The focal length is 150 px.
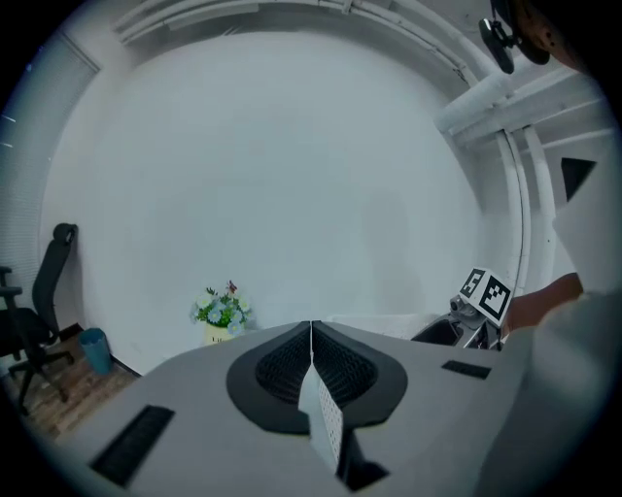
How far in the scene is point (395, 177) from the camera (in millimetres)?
558

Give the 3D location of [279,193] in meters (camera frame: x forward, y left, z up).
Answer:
(0.498, 0.113, 0.199)

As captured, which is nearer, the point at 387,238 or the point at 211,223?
the point at 211,223

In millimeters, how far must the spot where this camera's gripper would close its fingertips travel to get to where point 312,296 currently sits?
439

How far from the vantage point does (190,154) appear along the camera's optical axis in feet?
1.431

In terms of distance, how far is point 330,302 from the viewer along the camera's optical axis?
1.775 feet

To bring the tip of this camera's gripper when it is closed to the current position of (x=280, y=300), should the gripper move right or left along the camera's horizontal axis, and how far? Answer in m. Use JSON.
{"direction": "left", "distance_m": 0.120}

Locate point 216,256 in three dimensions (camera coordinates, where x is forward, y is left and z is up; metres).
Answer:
(0.479, 0.344, -0.028)

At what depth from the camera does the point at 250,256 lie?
1.626 feet

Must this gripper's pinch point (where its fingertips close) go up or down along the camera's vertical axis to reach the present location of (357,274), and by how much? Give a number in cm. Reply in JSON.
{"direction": "down", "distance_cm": 4.5}

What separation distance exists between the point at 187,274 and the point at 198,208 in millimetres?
258

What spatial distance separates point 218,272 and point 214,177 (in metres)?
0.358

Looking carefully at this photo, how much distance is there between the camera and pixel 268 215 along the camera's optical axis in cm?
49.7

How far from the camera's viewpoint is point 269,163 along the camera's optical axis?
48.6cm

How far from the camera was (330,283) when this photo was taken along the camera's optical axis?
54.0cm

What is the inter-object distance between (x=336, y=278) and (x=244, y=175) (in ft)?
1.690

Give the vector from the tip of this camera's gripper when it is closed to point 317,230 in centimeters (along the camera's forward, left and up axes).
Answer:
(41.3, -1.5, 12.1)

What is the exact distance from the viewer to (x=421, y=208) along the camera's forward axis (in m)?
0.586

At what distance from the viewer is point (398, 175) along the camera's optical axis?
0.561m

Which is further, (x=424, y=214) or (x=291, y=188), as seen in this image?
(x=424, y=214)

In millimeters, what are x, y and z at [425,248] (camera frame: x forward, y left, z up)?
(600, -547, 1)

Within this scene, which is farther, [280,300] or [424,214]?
[424,214]

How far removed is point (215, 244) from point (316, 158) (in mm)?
493

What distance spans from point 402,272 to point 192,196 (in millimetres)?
918

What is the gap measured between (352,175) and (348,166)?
3.9 centimetres
